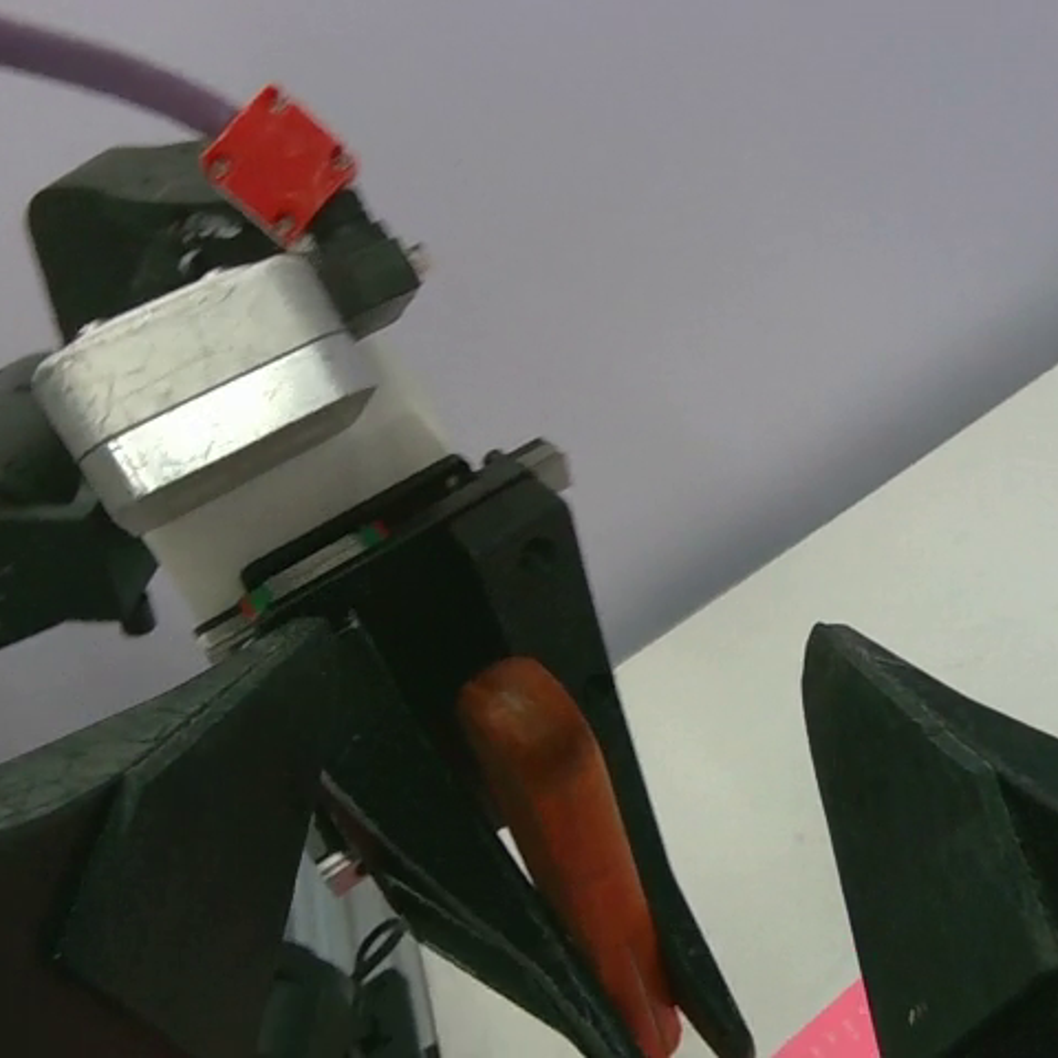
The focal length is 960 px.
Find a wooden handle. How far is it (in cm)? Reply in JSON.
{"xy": [527, 728], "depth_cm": 14.6}
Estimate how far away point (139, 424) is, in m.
0.129
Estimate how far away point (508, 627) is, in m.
0.181
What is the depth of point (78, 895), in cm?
7.4
